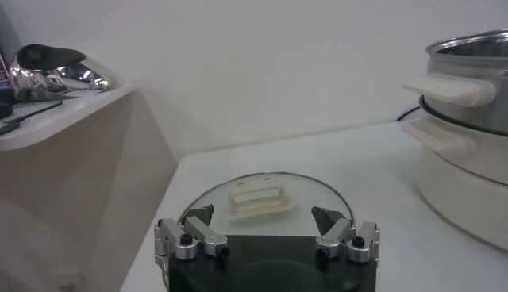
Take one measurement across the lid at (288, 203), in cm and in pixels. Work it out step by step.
Physical size ≈ 27.6 cm
Endpoints: (193, 202), (348, 205)
Apparent size = √((348 − 193)² + (205 − 202)²) = 155 px
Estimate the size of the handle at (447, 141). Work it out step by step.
Physical size ≈ 8.1 cm
Endpoints: (409, 122), (470, 152)
Apparent size = √((470 − 409)² + (152 − 122)²) = 68 px
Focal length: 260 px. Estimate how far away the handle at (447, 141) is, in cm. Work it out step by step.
Depth = focal length × physical size / apparent size = 260 × 8.1 / 68 = 31.0 cm
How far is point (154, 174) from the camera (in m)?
0.74
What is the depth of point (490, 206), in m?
0.29
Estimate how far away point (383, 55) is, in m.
0.62
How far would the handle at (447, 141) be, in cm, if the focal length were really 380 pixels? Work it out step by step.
Depth = focal length × physical size / apparent size = 380 × 8.1 / 68 = 45.3 cm
